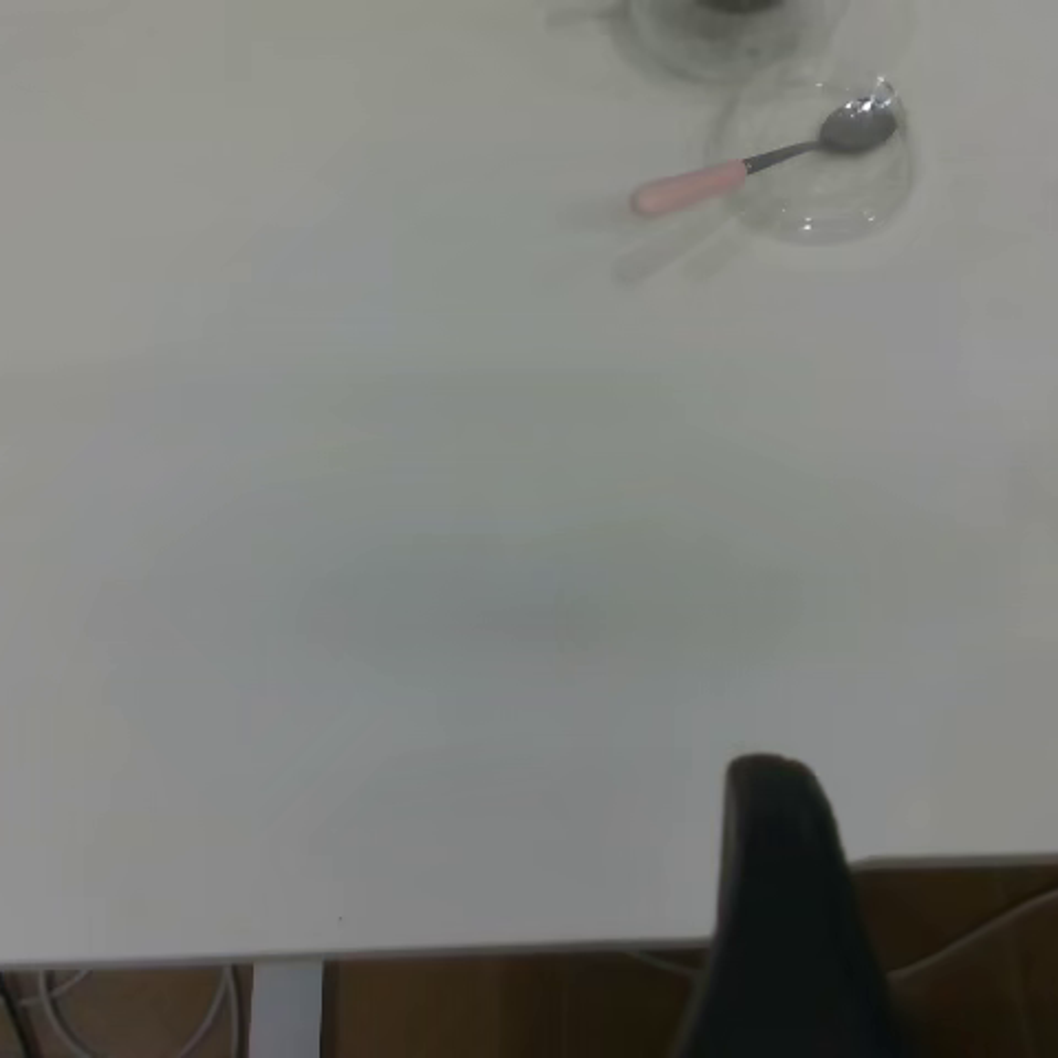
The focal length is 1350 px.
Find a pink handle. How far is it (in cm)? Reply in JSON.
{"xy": [662, 197], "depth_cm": 57.4}
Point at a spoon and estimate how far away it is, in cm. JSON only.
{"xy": [858, 126], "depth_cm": 59.0}
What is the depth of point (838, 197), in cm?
57.7
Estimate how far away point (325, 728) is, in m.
0.48
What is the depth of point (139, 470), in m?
0.52
